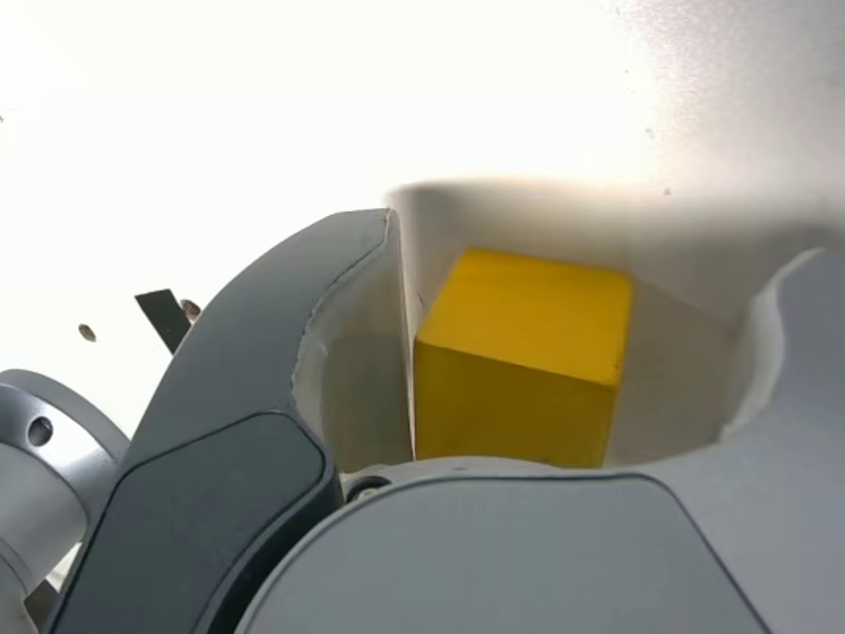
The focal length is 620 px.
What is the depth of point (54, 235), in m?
0.221
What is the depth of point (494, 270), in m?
0.143
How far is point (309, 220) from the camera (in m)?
0.171
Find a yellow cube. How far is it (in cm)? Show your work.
Position in the image: (521, 335)
Endpoints: (415, 348), (620, 378)
Size in the image = sqrt((620 - 415)^2 + (378 - 348)^2) = 207 px
Physical size: about 3.8 cm
Depth = focal length * physical size / size in the image = 620 * 3.8 / 207 = 11.4 cm
